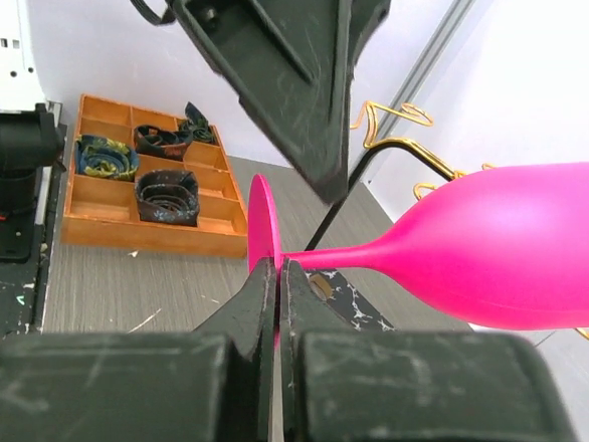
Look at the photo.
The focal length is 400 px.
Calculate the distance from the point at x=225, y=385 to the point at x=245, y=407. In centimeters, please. 1.9 centimeters
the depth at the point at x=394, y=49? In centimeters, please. 88.7 centimeters
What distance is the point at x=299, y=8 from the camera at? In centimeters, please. 14.3 centimeters
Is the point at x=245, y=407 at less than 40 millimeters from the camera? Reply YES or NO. NO
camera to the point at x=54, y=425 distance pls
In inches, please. 1.1 inches
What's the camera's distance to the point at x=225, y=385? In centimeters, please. 3.8 centimeters
